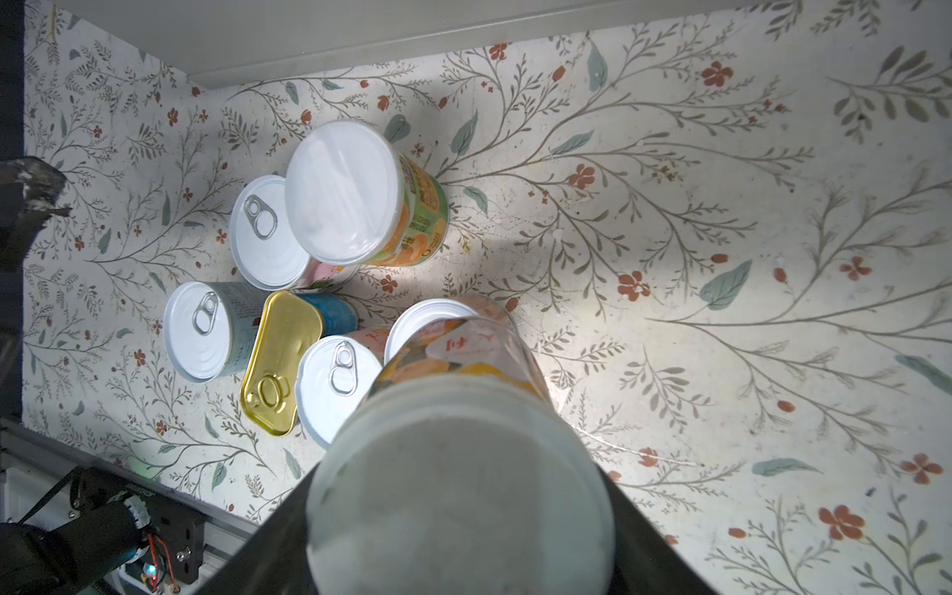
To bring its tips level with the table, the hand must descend 15 centimetres.
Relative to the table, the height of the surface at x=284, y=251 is 6 centimetres.
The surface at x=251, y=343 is 4 centimetres above the table.
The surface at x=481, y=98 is 0 centimetres above the table.
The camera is 24 centimetres above the table.
